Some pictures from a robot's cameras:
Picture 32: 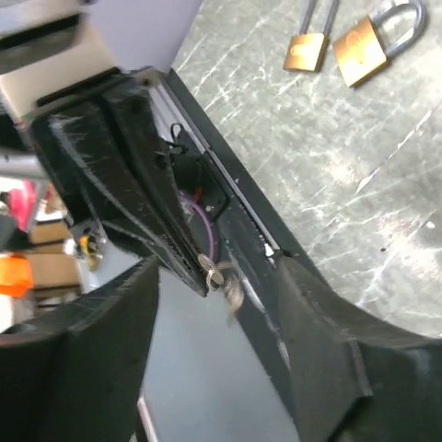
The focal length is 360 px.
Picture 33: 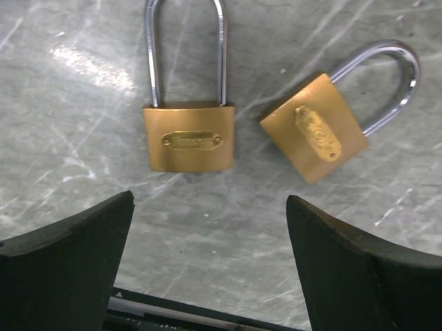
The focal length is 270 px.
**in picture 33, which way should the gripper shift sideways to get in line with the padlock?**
right

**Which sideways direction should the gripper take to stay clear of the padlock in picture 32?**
left

